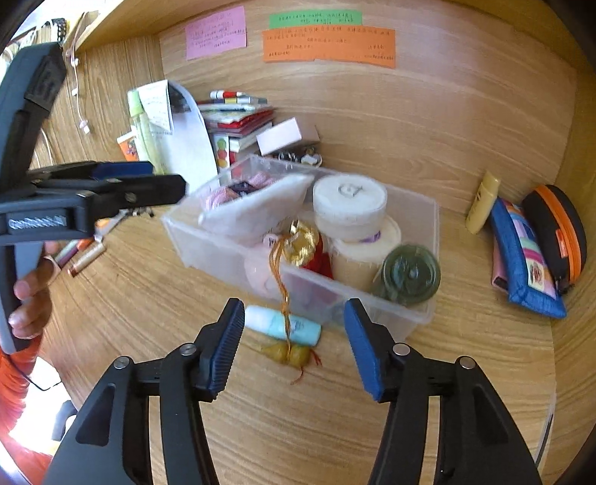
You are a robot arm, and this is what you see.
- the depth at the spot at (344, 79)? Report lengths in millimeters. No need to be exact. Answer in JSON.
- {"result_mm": 284}
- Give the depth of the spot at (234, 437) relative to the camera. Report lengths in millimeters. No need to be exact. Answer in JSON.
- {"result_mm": 132}
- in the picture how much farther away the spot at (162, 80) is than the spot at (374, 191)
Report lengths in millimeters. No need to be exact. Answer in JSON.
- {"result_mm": 174}
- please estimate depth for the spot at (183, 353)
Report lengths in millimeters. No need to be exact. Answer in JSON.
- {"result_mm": 68}
